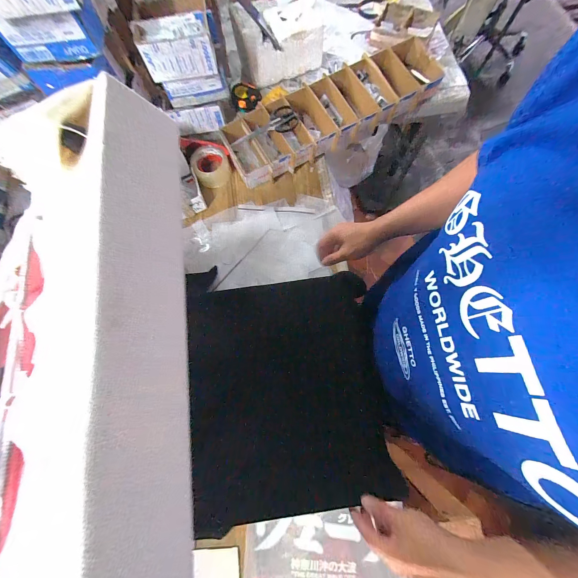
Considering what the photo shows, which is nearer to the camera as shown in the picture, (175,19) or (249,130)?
(175,19)

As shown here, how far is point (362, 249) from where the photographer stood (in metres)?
0.459

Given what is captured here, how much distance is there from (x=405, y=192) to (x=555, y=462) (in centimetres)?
164.8

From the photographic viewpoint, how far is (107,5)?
51.0 cm

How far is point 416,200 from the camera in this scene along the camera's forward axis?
41.0 centimetres

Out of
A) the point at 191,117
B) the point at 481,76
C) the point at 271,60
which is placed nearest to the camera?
the point at 191,117

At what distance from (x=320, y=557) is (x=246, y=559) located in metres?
0.145

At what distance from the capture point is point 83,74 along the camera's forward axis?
1.691 feet

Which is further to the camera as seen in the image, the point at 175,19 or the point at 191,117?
the point at 191,117

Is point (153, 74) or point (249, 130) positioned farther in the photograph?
point (249, 130)

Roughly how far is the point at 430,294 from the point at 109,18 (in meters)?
0.825

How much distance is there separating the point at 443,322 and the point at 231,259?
521mm

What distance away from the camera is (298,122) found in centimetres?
65.8

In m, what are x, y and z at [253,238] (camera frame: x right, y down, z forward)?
(-0.096, -0.136, 0.669)

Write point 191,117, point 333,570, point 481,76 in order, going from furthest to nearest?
point 481,76 → point 191,117 → point 333,570

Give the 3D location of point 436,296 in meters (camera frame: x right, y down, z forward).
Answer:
(0.155, 0.007, 0.263)

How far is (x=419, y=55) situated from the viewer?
0.734m

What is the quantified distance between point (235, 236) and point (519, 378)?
0.619 m

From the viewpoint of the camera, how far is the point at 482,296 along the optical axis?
0.203m

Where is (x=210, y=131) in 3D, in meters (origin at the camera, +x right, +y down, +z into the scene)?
(-0.237, -0.476, 0.751)

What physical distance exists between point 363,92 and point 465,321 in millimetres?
766

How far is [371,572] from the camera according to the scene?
0.484m

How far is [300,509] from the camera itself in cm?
41.2
